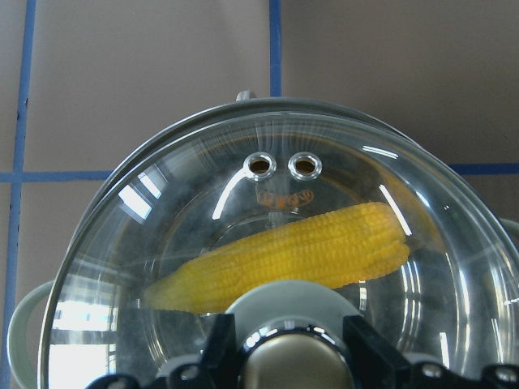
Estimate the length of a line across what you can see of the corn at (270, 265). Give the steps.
Real size ≈ 16.4 cm
Edge pixels: (145, 298), (403, 232)
Apparent size = √((403 - 145)² + (298 - 232)²) = 266 px
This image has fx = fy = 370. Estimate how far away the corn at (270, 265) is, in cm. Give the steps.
Depth = focal length × real size / apparent size = 370 × 16.4 / 266 = 22.8 cm
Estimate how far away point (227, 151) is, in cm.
21.5
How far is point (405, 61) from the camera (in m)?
0.347
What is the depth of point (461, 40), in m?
0.347
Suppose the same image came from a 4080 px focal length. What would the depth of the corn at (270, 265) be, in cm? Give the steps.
Depth = focal length × real size / apparent size = 4080 × 16.4 / 266 = 251.5 cm
